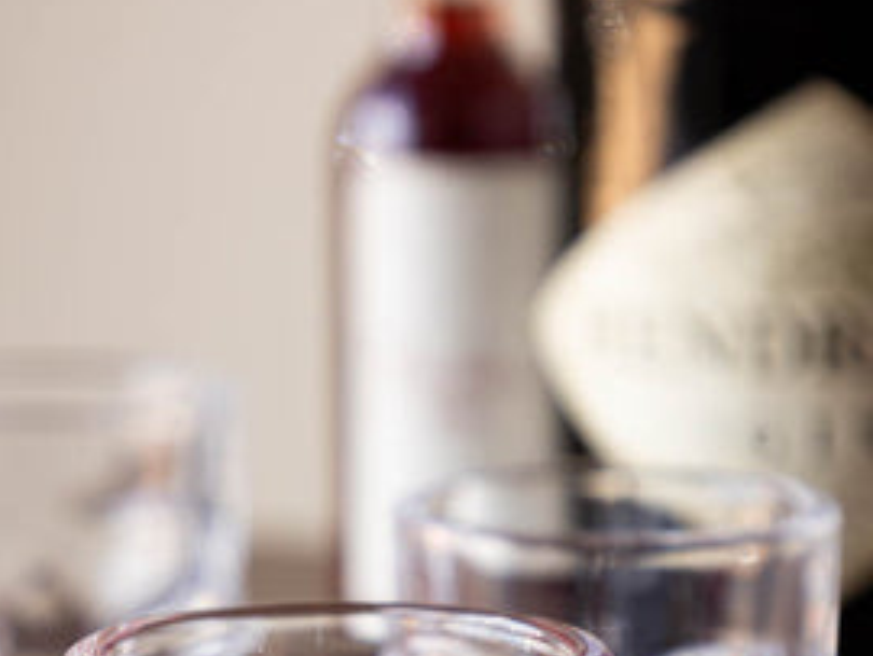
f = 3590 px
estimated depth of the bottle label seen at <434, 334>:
20.8 inches
